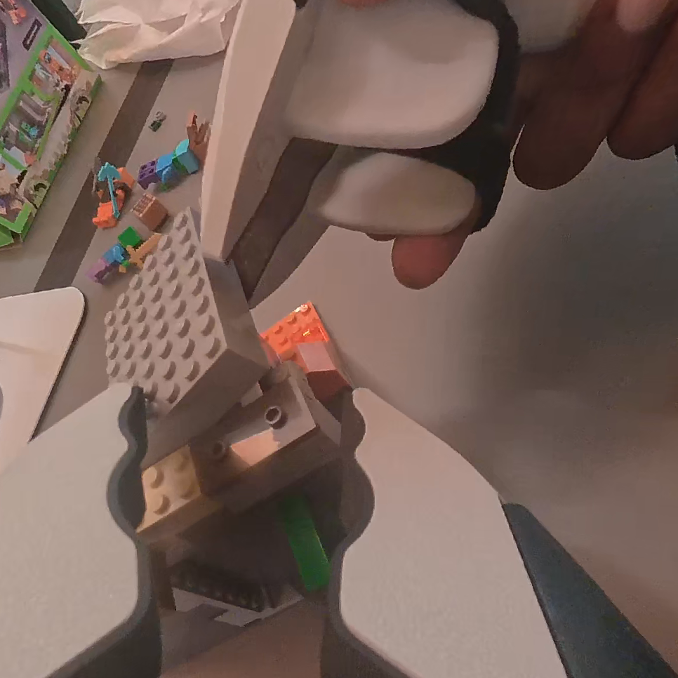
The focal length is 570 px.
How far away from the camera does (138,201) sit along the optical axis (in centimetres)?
37.3

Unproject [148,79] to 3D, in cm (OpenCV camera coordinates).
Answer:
(-16.7, -21.3, 49.9)

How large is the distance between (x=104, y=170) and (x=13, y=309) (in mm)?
125

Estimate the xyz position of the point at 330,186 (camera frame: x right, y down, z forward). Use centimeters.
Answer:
(-0.5, -4.1, 17.2)

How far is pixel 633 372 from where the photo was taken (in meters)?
0.20

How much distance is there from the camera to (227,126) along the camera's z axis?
0.14 meters

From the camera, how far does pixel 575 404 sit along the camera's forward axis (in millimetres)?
206

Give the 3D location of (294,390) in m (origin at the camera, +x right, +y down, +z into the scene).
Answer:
(-0.012, 0.013, 0.133)

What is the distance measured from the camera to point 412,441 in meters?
0.11

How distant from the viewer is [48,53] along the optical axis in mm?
501

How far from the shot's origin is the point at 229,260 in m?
0.15

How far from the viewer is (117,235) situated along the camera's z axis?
39.7 centimetres

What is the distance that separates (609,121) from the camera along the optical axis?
16.9cm
